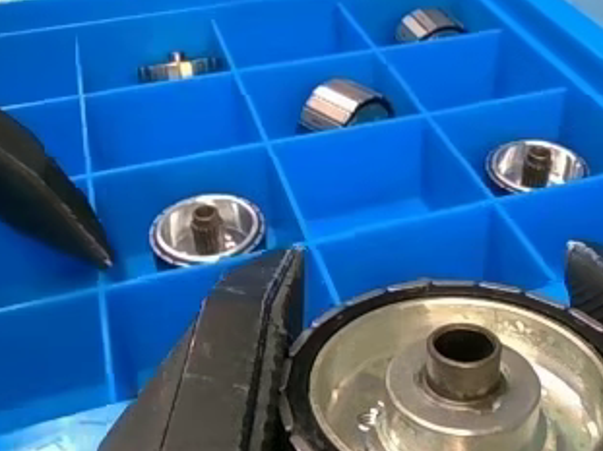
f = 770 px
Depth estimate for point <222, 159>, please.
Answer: I'd estimate 9.2 in.
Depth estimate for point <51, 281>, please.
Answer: I'd estimate 9.1 in.
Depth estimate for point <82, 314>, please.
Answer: I'd estimate 7.6 in.
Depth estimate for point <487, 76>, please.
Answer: I'd estimate 11.4 in.
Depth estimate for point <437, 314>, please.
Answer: I'd estimate 3.3 in.
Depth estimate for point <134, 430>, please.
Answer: I'd estimate 2.6 in.
